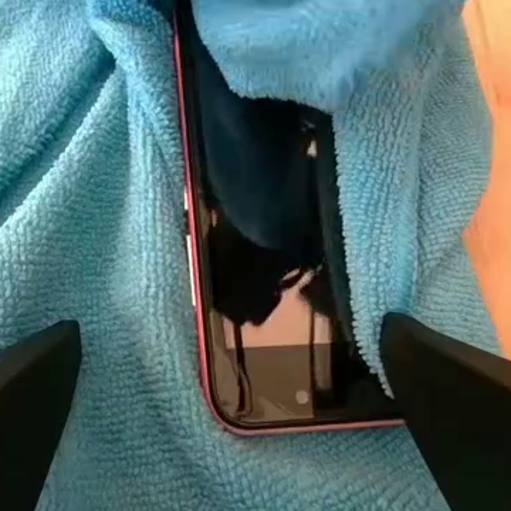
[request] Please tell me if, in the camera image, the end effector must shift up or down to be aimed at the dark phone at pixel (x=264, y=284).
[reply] up
